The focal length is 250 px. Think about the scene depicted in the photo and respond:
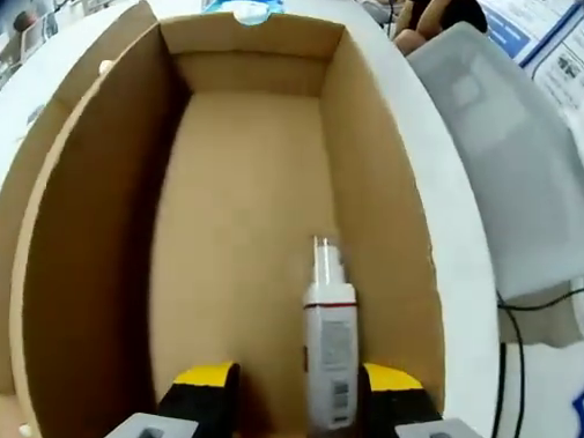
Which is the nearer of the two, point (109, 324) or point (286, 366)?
point (109, 324)

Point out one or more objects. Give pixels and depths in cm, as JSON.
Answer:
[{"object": "bottle", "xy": [330, 342], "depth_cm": 11.3}, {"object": "shoe box", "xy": [241, 180], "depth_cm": 17.5}]

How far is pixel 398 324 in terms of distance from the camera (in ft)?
0.32

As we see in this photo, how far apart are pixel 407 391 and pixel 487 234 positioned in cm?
24.5

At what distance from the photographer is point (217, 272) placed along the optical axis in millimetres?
147

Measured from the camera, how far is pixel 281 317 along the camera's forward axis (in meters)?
0.14

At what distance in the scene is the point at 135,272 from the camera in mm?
132

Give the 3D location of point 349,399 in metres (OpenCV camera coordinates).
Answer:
(0.031, 0.095, 0.100)

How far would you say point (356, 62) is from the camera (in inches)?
5.46

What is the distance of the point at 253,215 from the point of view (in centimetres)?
16.6

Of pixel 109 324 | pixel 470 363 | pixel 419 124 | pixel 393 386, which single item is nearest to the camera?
pixel 393 386

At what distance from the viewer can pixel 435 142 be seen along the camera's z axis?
24.7 centimetres

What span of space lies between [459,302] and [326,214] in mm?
146

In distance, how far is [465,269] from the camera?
0.18 metres

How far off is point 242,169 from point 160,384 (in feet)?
0.53

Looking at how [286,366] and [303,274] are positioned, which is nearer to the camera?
[286,366]

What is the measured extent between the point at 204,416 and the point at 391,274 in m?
0.10

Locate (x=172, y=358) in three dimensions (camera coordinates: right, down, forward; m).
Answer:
(-0.076, 0.084, 0.120)
